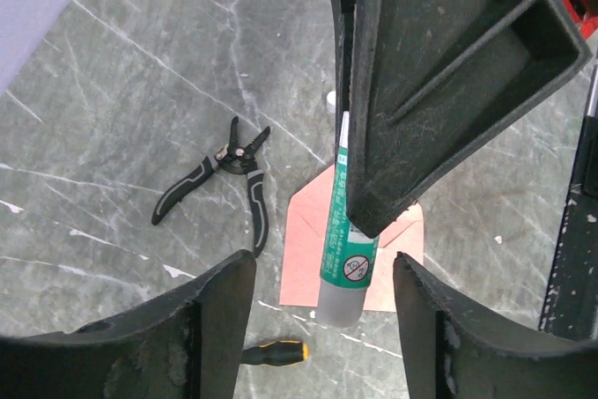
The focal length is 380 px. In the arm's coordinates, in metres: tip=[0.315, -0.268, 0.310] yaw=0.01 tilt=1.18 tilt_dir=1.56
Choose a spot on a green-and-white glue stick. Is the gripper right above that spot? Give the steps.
Green-and-white glue stick: at (349, 254)
Where the gripper would land: (323, 258)
Gap right in the image ~ 0.008 m
Gap up in the image ~ -0.002 m
Image right, in the arm's axes = (cos(yaw), sin(yaw)) = (cos(0.01), sin(0.01)) = (1.000, 0.010)
Image up, in the arm's axes = (-sin(yaw), cos(yaw)) = (-0.010, 1.000)
Move = gap right * image right + gap up * image up = 0.008 * (1.000, 0.010) + (-0.002) * (-0.010, 1.000) = (0.008, -0.002) m
New position = tip + move = (0.315, -0.268) + (0.008, -0.002) = (0.323, -0.270) m
Distance to move = sqrt(0.008**2 + (-0.002)**2) = 0.008 m
Lined up (within 0.02 m)? 0.008 < 0.02, so yes
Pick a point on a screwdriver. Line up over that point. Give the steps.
Screwdriver: at (281, 352)
Where the gripper would land: (323, 258)
Gap right in the image ~ -0.034 m
Gap up in the image ~ -0.051 m
Image right, in the arm's axes = (cos(yaw), sin(yaw)) = (cos(0.01), sin(0.01)) = (1.000, 0.010)
Image up, in the arm's axes = (-sin(yaw), cos(yaw)) = (-0.010, 1.000)
Move = gap right * image right + gap up * image up = -0.034 * (1.000, 0.010) + (-0.051) * (-0.010, 1.000) = (-0.033, -0.051) m
New position = tip + move = (0.315, -0.268) + (-0.033, -0.051) = (0.282, -0.319) m
Distance to move = sqrt((-0.033)**2 + (-0.051)**2) = 0.061 m
Lined up before moving (within 0.02 m)? 0.061 >= 0.02, so no
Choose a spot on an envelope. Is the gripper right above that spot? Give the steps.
Envelope: at (401, 238)
Where the gripper would land: (323, 258)
Gap right in the image ~ 0.100 m
Gap up in the image ~ 0.079 m
Image right, in the arm's axes = (cos(yaw), sin(yaw)) = (cos(0.01), sin(0.01)) = (1.000, 0.010)
Image up, in the arm's axes = (-sin(yaw), cos(yaw)) = (-0.010, 1.000)
Move = gap right * image right + gap up * image up = 0.100 * (1.000, 0.010) + 0.079 * (-0.010, 1.000) = (0.099, 0.080) m
New position = tip + move = (0.315, -0.268) + (0.099, 0.080) = (0.414, -0.188) m
Distance to move = sqrt(0.099**2 + 0.080**2) = 0.127 m
Lined up (within 0.02 m)? 0.127 >= 0.02, so no
